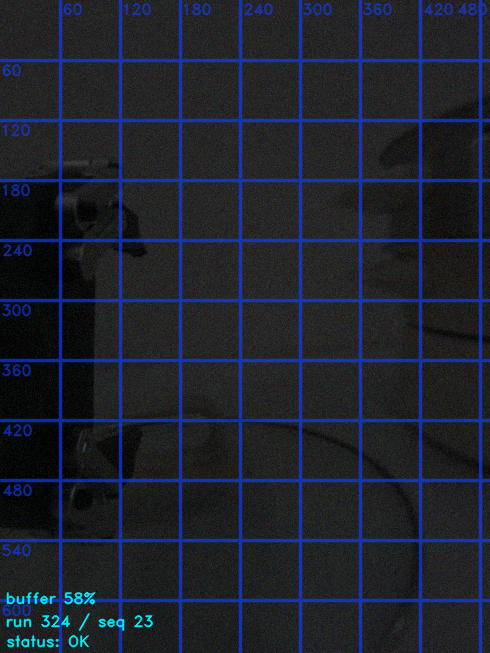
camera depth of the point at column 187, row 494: 26 cm
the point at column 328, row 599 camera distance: 17 cm
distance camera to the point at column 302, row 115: 58 cm
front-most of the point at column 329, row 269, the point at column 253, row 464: the point at column 253, row 464
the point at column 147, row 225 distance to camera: 60 cm
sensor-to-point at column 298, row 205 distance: 60 cm
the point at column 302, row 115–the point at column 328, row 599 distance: 57 cm
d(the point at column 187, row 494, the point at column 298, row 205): 44 cm
